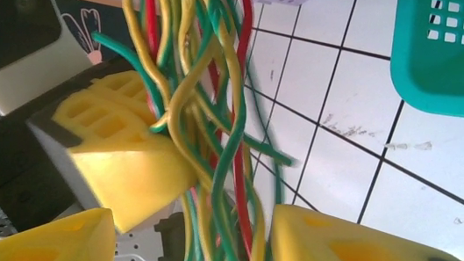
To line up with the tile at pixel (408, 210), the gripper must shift right.
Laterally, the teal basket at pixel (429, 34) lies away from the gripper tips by 16.9 centimeters to the right.
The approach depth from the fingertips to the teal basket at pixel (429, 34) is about 16.8 centimeters.
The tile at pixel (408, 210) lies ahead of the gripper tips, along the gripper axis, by 17.6 centimeters.
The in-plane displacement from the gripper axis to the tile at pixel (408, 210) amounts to 20.9 centimeters to the right and 17.0 centimeters down.
